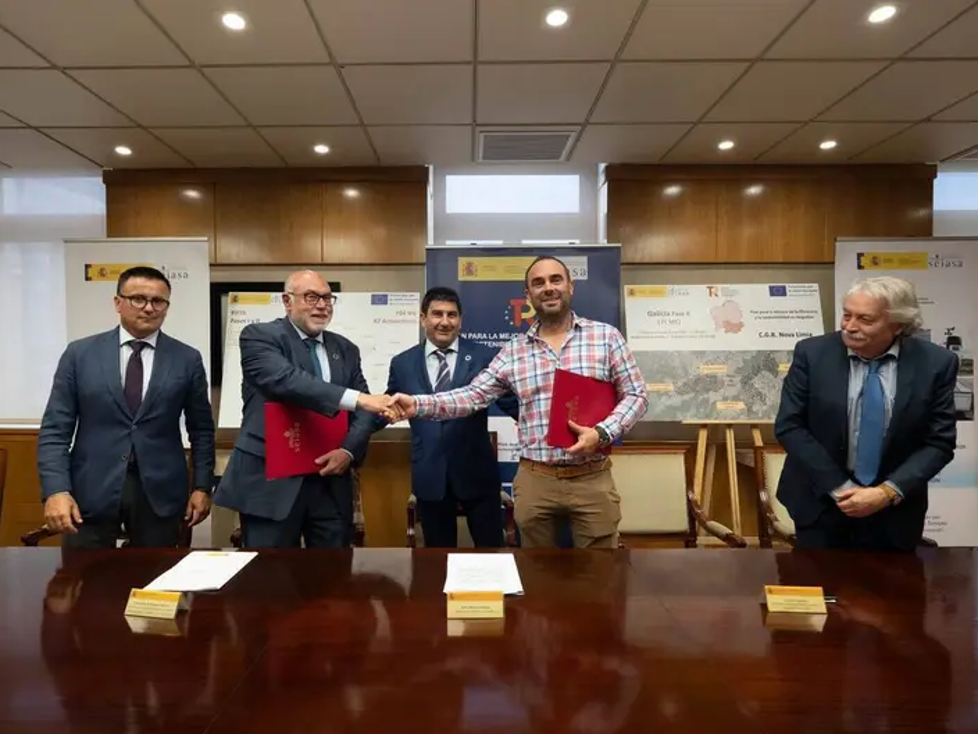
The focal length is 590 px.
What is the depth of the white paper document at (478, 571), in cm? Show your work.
Edges: (443, 587), (523, 589)
True span ~ 19.0 cm
Span in pixels = sqrt((523 - 443)**2 + (589 - 587)**2) = 80 px
Distance = focal length * true span / span in pixels = 590 * 19.0 / 80 = 140.1 cm
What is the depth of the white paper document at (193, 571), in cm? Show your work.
Edges: (144, 589), (257, 552)
True span ~ 28.4 cm
Span in pixels = sqrt((257 - 144)**2 + (589 - 552)**2) = 119 px
Distance = focal length * true span / span in pixels = 590 * 28.4 / 119 = 140.8 cm
